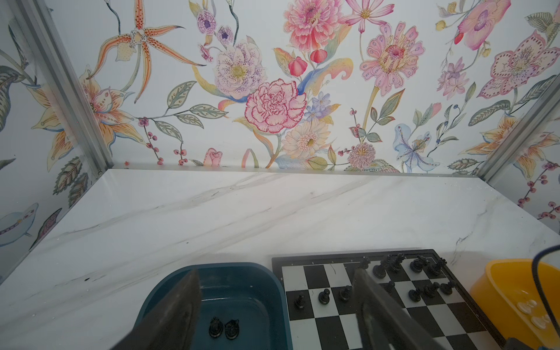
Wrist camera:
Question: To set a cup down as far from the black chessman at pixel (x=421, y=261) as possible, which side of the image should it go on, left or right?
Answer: left

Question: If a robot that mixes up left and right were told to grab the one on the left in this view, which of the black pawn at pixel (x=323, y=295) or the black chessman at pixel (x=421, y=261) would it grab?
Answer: the black chessman

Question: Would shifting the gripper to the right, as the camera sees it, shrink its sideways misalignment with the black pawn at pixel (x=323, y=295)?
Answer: yes

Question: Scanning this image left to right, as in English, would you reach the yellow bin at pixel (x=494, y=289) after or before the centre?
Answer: after

